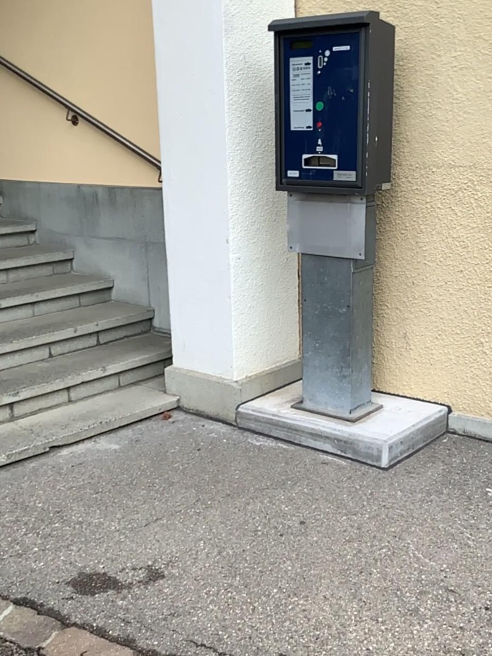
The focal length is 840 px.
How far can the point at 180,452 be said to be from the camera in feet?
11.8

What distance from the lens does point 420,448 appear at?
3.60 m

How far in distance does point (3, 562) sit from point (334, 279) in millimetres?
1760

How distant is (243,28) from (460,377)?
1.81 metres

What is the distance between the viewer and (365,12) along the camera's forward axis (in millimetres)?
3624

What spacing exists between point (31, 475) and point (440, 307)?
75.7 inches

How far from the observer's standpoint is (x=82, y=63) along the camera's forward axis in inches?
189

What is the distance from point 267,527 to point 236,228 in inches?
55.7

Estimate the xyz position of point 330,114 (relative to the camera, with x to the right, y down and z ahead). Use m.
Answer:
(0.34, -0.87, 3.42)

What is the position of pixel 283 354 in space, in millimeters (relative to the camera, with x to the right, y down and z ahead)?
(186, 131, 4158)

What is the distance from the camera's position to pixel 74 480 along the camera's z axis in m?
3.36

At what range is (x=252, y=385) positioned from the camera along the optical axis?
4.05 m

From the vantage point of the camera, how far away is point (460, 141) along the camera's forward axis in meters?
3.55

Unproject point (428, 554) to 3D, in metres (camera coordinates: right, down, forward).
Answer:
(0.62, 0.77, 2.78)

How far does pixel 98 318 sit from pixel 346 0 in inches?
81.9

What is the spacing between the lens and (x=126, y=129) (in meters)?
4.69

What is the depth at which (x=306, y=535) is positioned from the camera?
9.58 ft

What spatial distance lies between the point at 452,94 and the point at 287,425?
5.21 ft
